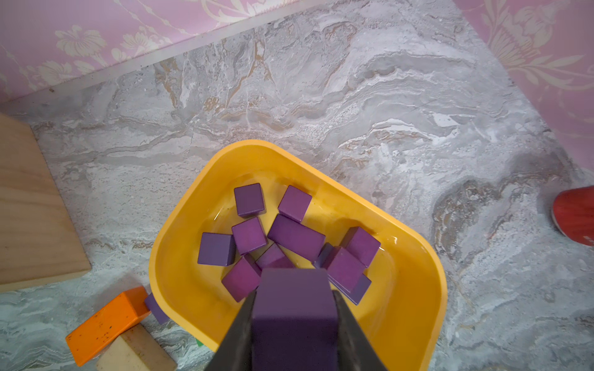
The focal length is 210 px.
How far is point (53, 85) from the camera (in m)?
0.299
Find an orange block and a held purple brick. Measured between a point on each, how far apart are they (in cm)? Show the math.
Orange block: at (106, 324), depth ~ 19.6 cm
Held purple brick: at (293, 308), depth ~ 7.4 cm
Difference across the image ~ 19.5 cm
Depth difference = 19.6 - 7.4 = 12.2 cm
Distance = sqrt(difference across the image**2 + depth difference**2) = sqrt(19.5**2 + 12.2**2) = 23.0 cm
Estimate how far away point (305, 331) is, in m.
0.071
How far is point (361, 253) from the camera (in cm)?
21.8
